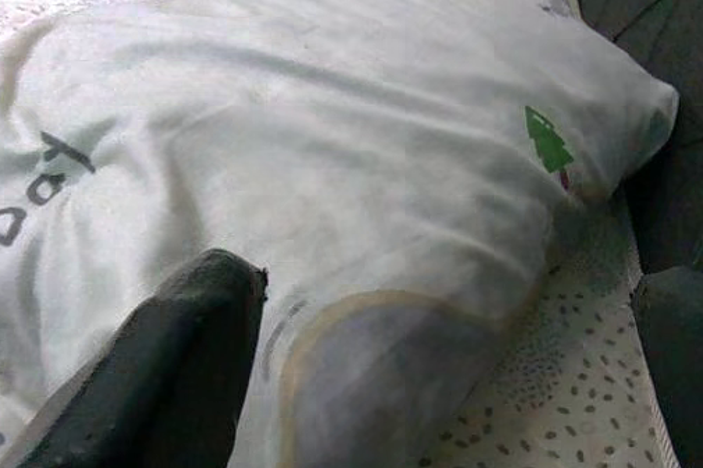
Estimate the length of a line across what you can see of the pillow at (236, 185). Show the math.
Actual size ≈ 30.4 cm
Opposite edges: (39, 24), (477, 381)
Size in the image = √((477 − 39)² + (381 − 24)²) = 565 px
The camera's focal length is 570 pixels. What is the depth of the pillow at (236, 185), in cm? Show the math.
Distance = focal length × actual size ÷ size in the image = 570 × 30.4 ÷ 565 = 30.7 cm
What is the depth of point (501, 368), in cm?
39.6
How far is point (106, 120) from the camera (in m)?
0.247
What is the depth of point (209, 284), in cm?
8.2
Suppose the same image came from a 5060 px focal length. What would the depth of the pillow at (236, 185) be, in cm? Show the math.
Distance = focal length × actual size ÷ size in the image = 5060 × 30.4 ÷ 565 = 272.3 cm
